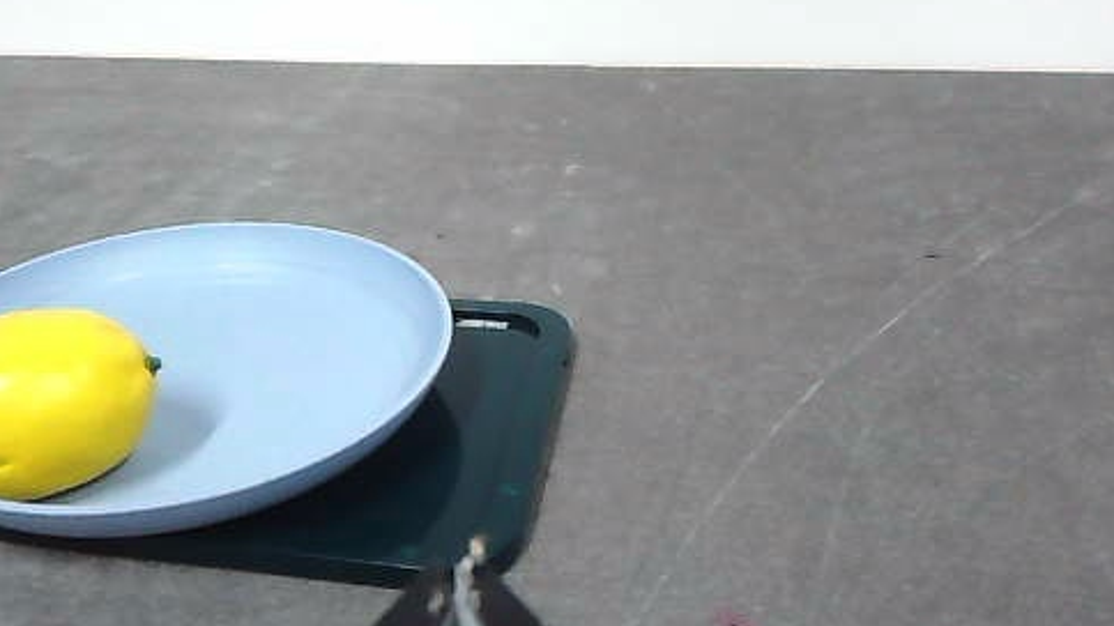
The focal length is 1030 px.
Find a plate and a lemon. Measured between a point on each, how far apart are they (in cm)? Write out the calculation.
Plate: pixel (307, 334), depth ≈ 40.0 cm
Lemon: pixel (26, 403), depth ≈ 30.1 cm
Offset across the image ≈ 7.1 cm
Depth offset = 40.0 − 30.1 = 9.9 cm
Total distance = √(offset across the image² + depth offset²) = √(7.1² + 9.9²) = 12.2 cm
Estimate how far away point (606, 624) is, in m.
0.289
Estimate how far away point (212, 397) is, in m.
0.373
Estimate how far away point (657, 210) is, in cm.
52.1
